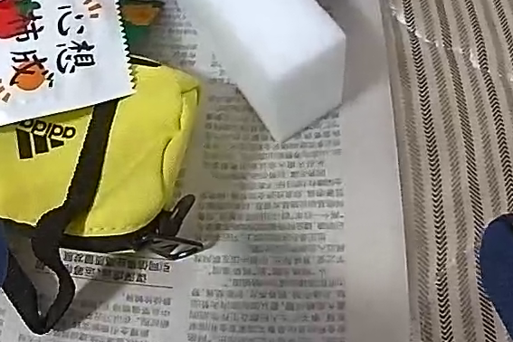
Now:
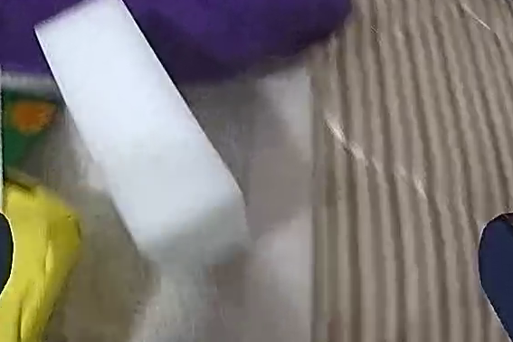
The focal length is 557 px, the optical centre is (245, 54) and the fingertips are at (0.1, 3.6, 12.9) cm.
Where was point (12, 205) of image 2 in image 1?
[143, 77]
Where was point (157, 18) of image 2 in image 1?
out of view
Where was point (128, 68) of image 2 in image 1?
out of view
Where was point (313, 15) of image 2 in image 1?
out of view
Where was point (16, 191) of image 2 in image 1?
[145, 66]
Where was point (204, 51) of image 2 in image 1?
out of view
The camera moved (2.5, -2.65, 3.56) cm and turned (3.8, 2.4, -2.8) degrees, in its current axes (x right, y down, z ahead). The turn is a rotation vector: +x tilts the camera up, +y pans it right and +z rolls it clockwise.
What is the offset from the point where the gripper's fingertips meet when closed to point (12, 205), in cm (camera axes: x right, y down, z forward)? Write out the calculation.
Match in image 1: (143, 77)
Lens distortion: too large to triangulate
Depth ≈ 15.1 cm
Right of the camera ≈ -6.9 cm
Down from the camera ≈ 4.5 cm
Offset = (right, down, depth) - fingertips = (-6.9, 4.5, 15.1) - (0.1, 3.6, 12.9) = (-7.0, 0.9, 2.2) cm
Between the fingers? no
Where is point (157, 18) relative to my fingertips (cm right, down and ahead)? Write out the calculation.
Match in image 1: out of view, so can't triangulate
Depth ≈ 19.3 cm
Right of the camera = (x - centre x) × depth / focal length = (157 - 245) × 19.3 / 557 = -3.0 cm
Down from the camera = (y - centre y) × depth / focal length = (18 - 54) × 19.3 / 557 = -1.2 cm
Offset = (right, down, depth) - fingertips = (-3.0, -1.2, 19.3) - (0.1, 3.6, 12.9) = (-3.1, -4.8, 6.4) cm
Between the fingers? no
